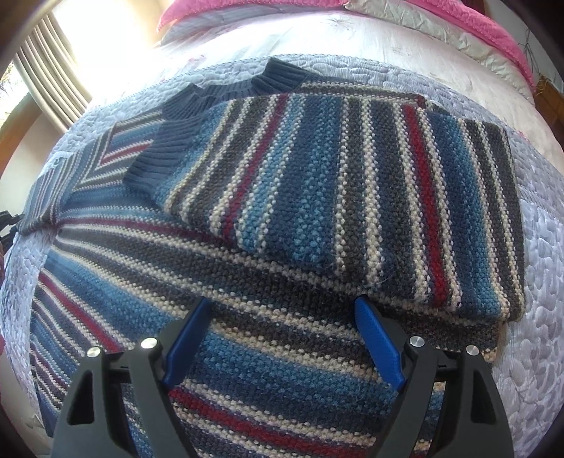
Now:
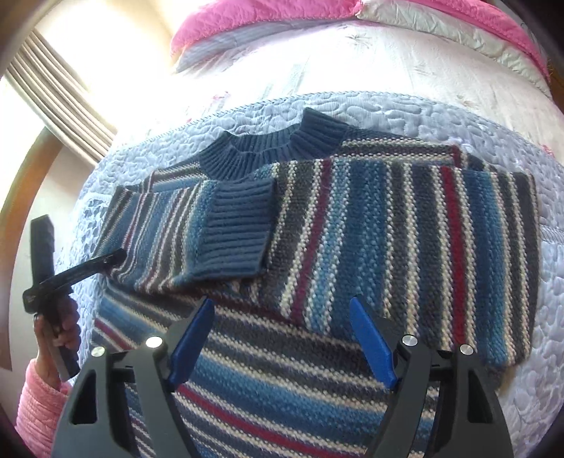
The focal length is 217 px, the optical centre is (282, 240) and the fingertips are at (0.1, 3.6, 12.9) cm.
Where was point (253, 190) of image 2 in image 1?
[204, 120]
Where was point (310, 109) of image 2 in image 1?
[276, 59]
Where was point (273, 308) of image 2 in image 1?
[202, 223]
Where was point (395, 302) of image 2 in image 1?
[350, 218]
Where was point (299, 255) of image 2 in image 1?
[240, 171]
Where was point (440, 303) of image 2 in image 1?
[408, 227]
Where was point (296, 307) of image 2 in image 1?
[228, 219]
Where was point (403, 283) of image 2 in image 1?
[360, 200]
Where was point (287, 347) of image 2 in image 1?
[215, 275]
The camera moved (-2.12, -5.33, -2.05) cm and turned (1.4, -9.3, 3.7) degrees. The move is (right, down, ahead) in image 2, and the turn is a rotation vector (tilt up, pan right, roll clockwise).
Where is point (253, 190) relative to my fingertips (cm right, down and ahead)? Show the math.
Same point in image 1: (204, 120)
Lens distortion: too large to triangulate
Depth ≈ 19.9 cm
Right of the camera ≈ -2.8 cm
Down from the camera ≈ -4.7 cm
Offset = (right, down, depth) - fingertips = (-2.8, -4.7, 19.9) - (0.1, 3.6, 12.9) = (-2.9, -8.3, 7.0) cm
Between the fingers? no
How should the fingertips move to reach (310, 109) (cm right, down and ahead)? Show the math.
Same point in image 1: (276, 59)
Lens distortion: too large to triangulate
Depth ≈ 19.9 cm
Right of the camera ≈ 3.0 cm
Down from the camera ≈ -13.9 cm
Offset = (right, down, depth) - fingertips = (3.0, -13.9, 19.9) - (0.1, 3.6, 12.9) = (2.9, -17.5, 7.0) cm
Between the fingers? no
